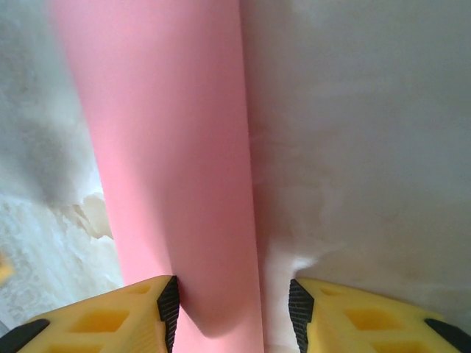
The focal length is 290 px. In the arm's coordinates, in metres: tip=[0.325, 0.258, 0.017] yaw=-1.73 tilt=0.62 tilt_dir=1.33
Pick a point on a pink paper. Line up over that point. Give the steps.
Pink paper: at (157, 66)
Spot straight below the gripper: (248, 277)
Offset right in the image ≈ -0.033 m
Offset up in the image ≈ 0.067 m
Image right, in the arm's axes = (cos(yaw), sin(yaw)) = (cos(-1.73), sin(-1.73)) = (-0.159, -0.987)
Image up, in the arm's axes = (-sin(yaw), cos(yaw)) = (0.987, -0.159)
Move = offset right · image right + offset up · image up = -0.033 · (-0.159, -0.987) + 0.067 · (0.987, -0.159) = (0.071, 0.022) m
Target = tip + move = (0.325, 0.258) + (0.071, 0.022) = (0.396, 0.280) m
Length of the move = √(0.071² + 0.022²) = 0.074 m
Lined up already (within 0.02 m)? 0.074 ≥ 0.02, so no
